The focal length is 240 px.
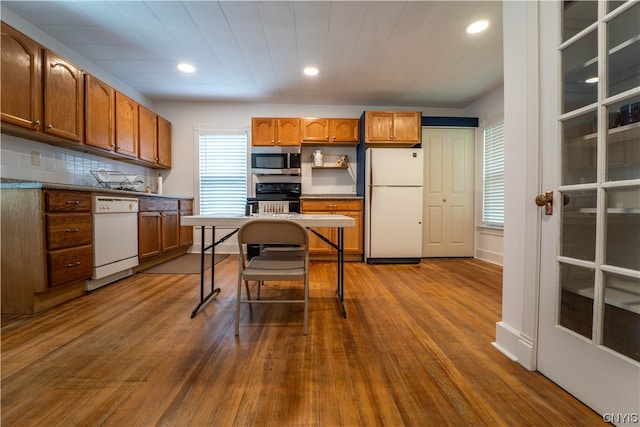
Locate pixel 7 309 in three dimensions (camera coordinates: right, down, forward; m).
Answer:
(-2.45, 0.75, 1.92)

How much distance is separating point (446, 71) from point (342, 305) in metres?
3.30

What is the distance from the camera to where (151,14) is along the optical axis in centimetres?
231

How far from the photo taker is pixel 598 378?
98 centimetres

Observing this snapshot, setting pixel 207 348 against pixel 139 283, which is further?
pixel 139 283

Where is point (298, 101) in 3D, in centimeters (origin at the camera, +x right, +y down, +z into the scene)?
(-37, -194, 425)

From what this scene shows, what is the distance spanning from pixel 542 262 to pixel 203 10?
10.5ft

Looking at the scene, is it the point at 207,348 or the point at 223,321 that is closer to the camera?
the point at 207,348

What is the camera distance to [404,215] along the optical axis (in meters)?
3.74

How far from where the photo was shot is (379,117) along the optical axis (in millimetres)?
3842

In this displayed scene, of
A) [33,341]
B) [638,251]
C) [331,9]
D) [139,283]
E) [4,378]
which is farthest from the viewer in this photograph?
[139,283]

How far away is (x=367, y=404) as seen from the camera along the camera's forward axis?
1.05m

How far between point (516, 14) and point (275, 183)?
11.4ft

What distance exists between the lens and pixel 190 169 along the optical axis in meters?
4.41

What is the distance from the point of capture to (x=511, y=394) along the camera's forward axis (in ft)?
3.62

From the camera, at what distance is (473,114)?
13.9 ft

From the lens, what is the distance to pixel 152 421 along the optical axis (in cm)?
96

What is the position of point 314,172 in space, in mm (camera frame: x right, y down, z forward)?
(-99, -738, 4406)

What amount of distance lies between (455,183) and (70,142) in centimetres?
517

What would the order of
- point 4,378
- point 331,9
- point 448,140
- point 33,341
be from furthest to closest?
point 448,140
point 331,9
point 33,341
point 4,378

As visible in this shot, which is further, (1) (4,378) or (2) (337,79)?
(2) (337,79)

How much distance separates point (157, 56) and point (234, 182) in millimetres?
2025

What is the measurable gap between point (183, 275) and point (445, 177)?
166 inches
